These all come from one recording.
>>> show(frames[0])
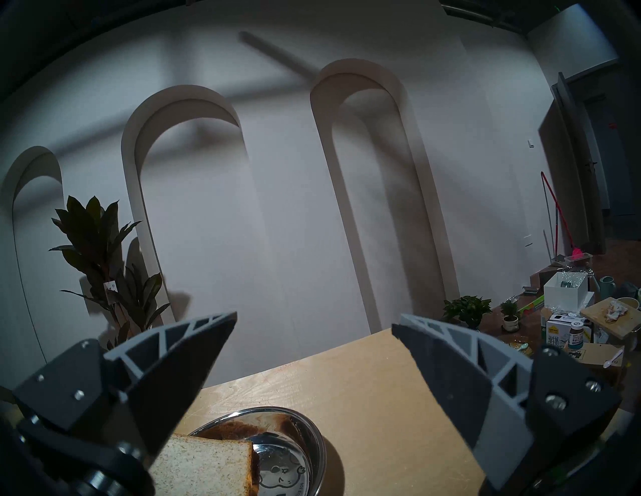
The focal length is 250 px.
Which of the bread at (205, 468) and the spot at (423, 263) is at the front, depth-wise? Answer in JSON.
{"result": "bread at (205, 468)"}

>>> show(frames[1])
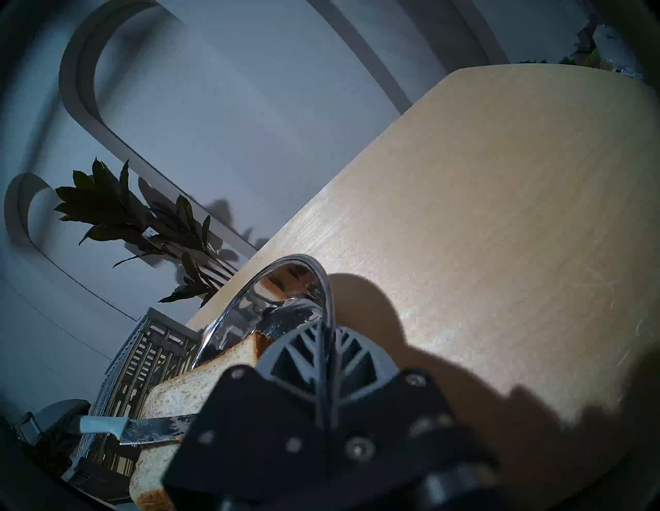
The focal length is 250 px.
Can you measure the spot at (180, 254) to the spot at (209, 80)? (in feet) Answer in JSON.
{"result_ft": 3.4}

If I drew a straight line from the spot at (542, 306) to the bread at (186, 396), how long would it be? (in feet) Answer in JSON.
{"result_ft": 0.8}

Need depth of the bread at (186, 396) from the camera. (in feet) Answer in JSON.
{"result_ft": 0.6}

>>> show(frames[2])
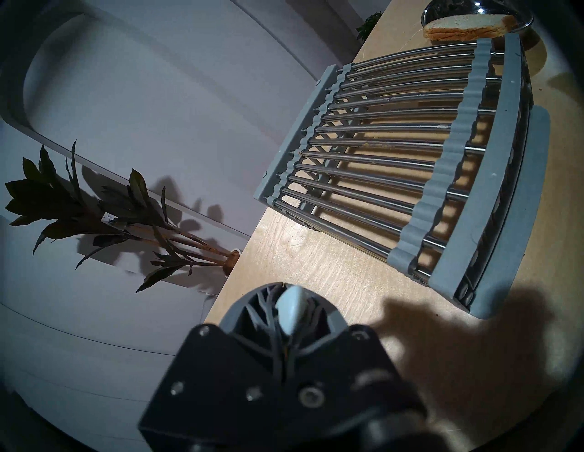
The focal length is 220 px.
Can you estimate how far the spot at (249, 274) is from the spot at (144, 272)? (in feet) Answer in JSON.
{"result_ft": 4.4}

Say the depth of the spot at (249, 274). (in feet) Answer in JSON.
{"result_ft": 1.3}

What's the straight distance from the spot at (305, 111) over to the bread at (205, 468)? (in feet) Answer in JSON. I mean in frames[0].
{"result_ft": 6.0}

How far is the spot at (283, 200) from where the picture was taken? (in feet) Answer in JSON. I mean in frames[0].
{"result_ft": 5.2}

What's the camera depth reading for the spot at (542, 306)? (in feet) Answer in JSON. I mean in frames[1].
{"result_ft": 0.3}

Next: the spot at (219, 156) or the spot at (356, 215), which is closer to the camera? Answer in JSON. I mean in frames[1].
{"result": "spot at (356, 215)"}

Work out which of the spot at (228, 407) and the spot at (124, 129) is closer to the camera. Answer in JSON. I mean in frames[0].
{"result": "spot at (228, 407)"}

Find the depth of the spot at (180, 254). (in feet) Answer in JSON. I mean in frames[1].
{"result_ft": 4.9}

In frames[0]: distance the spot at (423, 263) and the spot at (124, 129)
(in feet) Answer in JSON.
{"result_ft": 7.9}

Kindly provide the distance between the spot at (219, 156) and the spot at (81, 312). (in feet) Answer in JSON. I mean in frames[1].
{"result_ft": 5.6}

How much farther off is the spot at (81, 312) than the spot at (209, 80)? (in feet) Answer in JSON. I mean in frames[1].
{"result_ft": 1.3}

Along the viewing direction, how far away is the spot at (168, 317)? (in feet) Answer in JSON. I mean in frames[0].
{"result_ft": 5.0}

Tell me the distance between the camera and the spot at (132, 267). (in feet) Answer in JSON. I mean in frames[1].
{"result_ft": 5.8}

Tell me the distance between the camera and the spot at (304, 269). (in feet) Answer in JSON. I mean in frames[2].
{"result_ft": 1.0}

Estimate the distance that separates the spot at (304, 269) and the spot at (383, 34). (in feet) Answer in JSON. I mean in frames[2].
{"result_ft": 1.6}

